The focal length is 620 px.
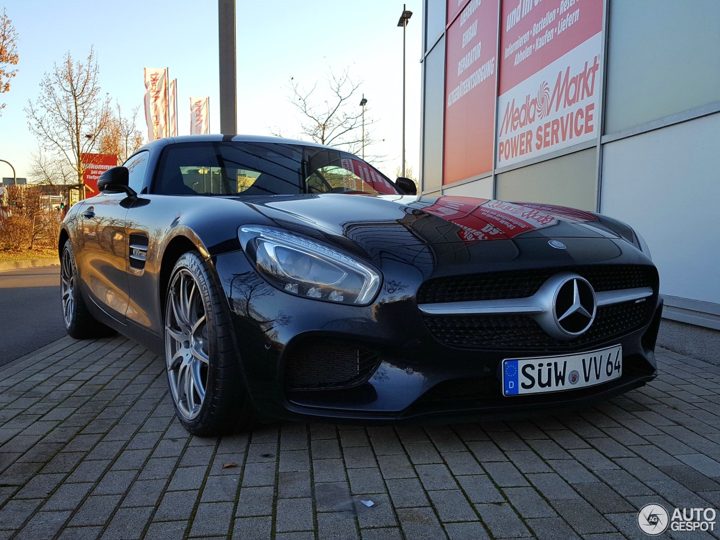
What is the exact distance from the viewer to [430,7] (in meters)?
12.2

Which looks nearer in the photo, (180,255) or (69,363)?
(180,255)

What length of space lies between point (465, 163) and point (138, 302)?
7.25 m

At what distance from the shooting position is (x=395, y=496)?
1.98 metres

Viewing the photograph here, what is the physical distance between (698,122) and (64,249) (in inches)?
187

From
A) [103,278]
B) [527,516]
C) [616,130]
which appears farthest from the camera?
[616,130]

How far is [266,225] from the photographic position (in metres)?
2.33

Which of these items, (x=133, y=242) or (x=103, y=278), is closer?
(x=133, y=242)

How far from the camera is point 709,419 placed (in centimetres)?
276

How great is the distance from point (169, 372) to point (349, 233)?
3.73 feet

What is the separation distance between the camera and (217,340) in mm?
2281

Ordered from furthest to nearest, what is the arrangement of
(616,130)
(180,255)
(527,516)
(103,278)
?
(616,130) > (103,278) > (180,255) > (527,516)

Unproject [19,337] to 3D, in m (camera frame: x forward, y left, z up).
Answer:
(5.09, 2.80, -0.56)

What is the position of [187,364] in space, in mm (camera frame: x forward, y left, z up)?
(2646, 740, -403)

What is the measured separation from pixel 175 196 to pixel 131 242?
15.6 inches

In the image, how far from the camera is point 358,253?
2176 mm

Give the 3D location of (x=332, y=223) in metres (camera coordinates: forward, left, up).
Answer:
(2.42, 0.11, 0.18)

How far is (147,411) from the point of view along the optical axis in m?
2.93

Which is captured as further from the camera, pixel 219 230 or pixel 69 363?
pixel 69 363

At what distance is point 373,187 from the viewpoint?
3.89 metres

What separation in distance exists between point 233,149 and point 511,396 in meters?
2.24

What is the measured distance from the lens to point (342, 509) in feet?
6.23

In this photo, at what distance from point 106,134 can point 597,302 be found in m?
26.4
